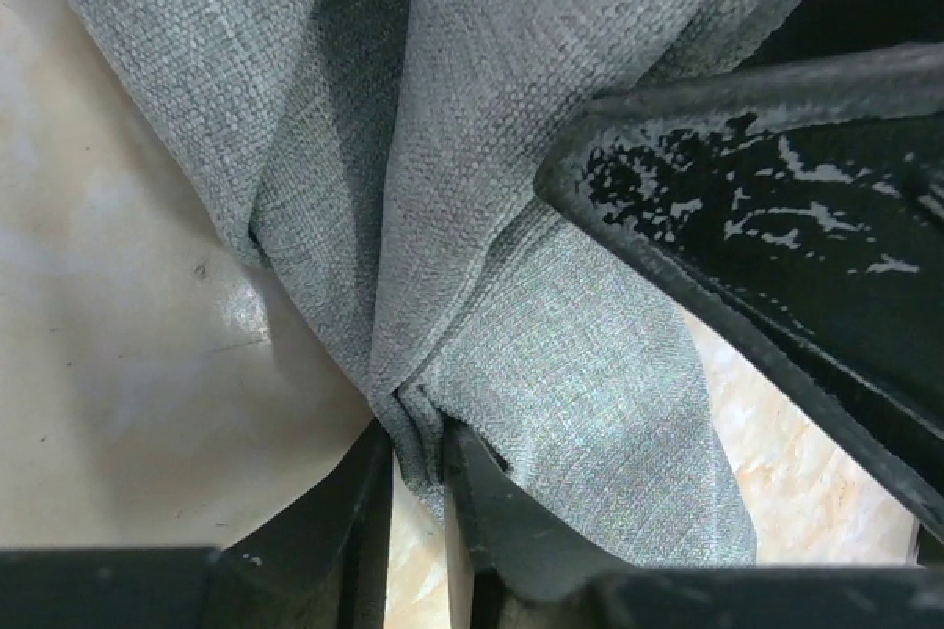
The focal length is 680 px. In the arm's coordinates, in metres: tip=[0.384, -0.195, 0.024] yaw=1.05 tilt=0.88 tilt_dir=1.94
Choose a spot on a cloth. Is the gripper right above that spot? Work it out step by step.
Cloth: pixel (358, 98)
Where the gripper would land: (417, 436)
Offset right in the picture ≈ -0.017 m
Offset up in the picture ≈ 0.068 m
Picture right, in the arm's axes = (cos(yaw), sin(yaw)) = (cos(1.05), sin(1.05)) = (0.498, 0.867)
Picture up, in the arm's axes = (-sin(yaw), cos(yaw)) = (-0.867, 0.498)
Move = offset right × picture right + offset up × picture up = -0.017 × (0.498, 0.867) + 0.068 × (-0.867, 0.498) = (-0.067, 0.019) m
Target = tip + move = (0.384, -0.195) + (-0.067, 0.019) = (0.317, -0.176) m
Length of the move = √((-0.067)² + 0.019²) = 0.070 m
Lined up (within 0.02 m)? 0.070 ≥ 0.02, so no
